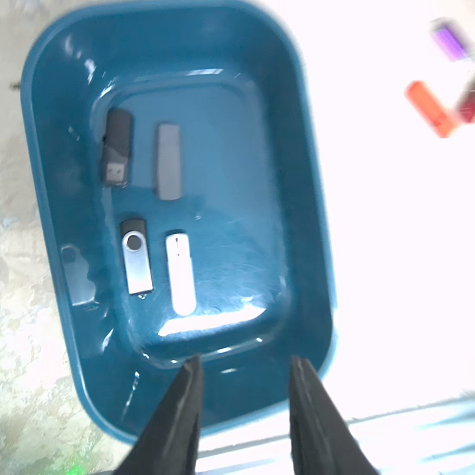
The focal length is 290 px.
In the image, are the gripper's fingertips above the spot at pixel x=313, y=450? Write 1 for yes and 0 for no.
1.
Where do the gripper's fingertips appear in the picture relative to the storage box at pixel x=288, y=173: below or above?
Below.
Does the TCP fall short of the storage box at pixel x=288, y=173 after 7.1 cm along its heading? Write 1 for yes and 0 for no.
1
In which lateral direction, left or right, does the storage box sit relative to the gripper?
Right.
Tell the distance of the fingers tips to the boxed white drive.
13.7 cm.
